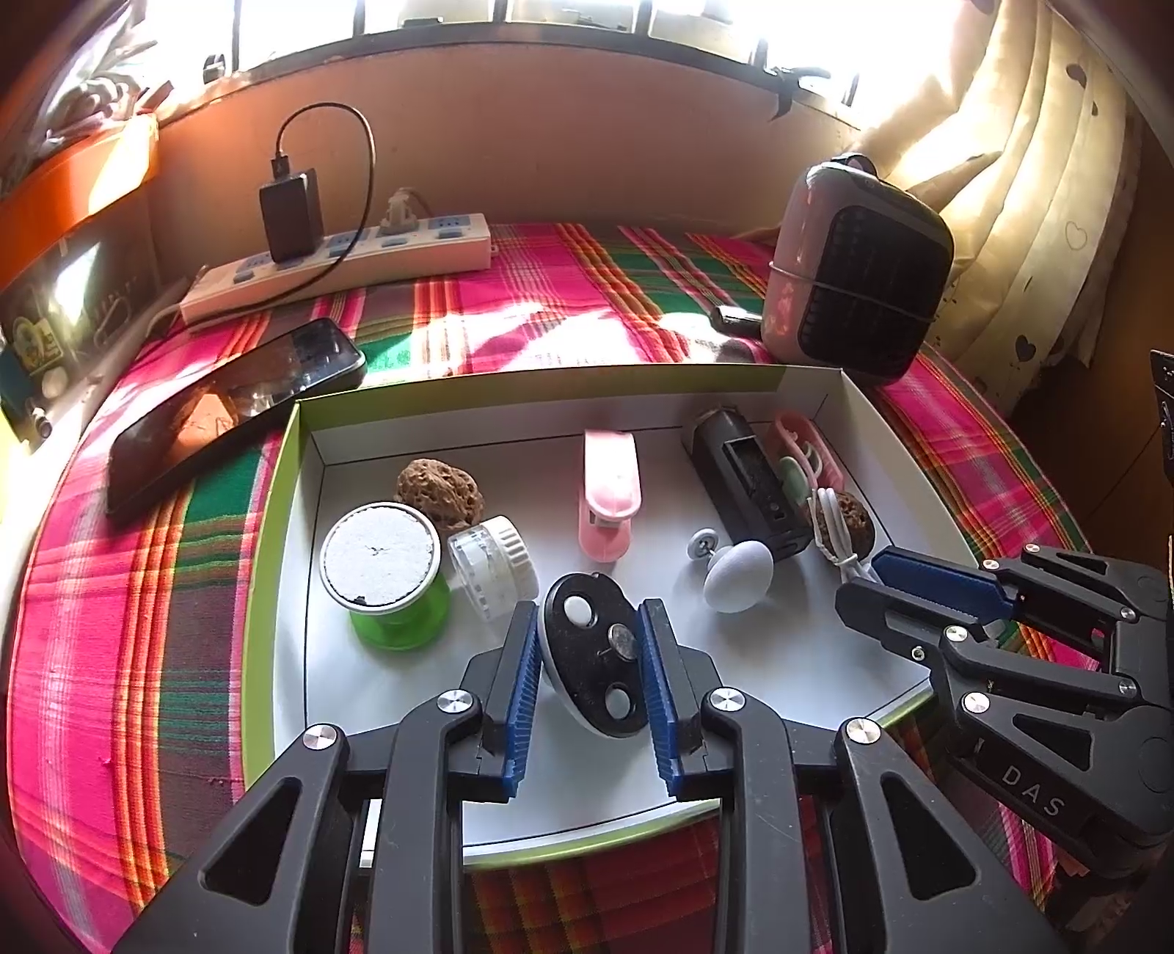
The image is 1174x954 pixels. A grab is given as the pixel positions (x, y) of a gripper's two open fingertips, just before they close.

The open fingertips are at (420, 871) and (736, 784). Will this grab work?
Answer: Yes

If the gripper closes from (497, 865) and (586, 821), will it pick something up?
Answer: No

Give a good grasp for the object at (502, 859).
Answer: [[572, 788], [597, 881]]

